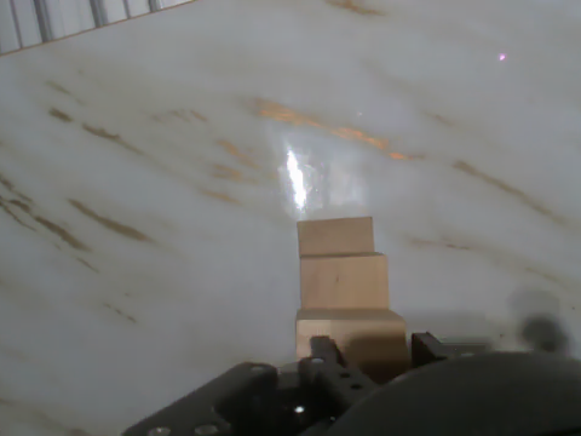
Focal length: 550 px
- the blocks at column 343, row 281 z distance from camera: 0.300 meters
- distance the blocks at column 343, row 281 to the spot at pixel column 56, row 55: 0.290 meters
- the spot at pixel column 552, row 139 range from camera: 0.390 meters
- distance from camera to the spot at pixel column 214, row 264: 0.403 meters
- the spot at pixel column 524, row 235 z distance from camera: 0.387 meters
